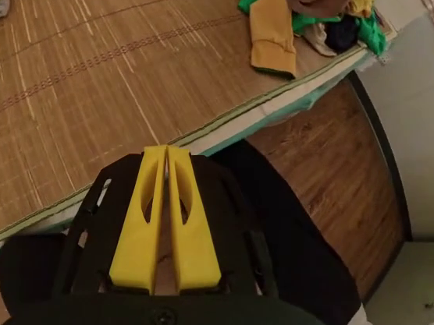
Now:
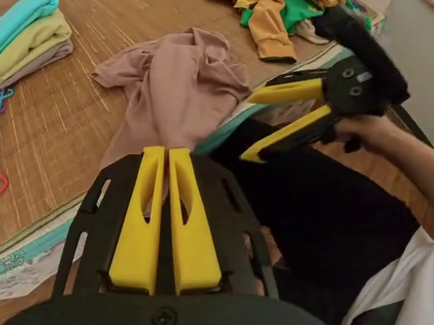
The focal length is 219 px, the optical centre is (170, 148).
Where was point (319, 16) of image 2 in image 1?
[335, 23]
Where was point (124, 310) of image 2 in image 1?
on the gripper
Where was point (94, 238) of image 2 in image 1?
on the gripper
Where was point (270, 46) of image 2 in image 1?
[268, 51]
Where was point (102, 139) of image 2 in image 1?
[23, 163]
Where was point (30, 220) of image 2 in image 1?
out of view
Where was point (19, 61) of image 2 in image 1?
out of view
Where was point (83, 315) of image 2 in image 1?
on the gripper
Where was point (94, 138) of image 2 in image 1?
[13, 159]
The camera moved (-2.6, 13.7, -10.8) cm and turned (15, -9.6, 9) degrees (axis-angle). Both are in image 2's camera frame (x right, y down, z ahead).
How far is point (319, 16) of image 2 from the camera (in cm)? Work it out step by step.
Match in image 1: (335, 23)
Lens distortion: too large to triangulate
Estimated depth ≈ 52.5 cm
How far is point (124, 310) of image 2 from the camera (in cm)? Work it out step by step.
Match in image 1: it moves with the camera, so can't triangulate
Estimated depth ≈ 4.8 cm
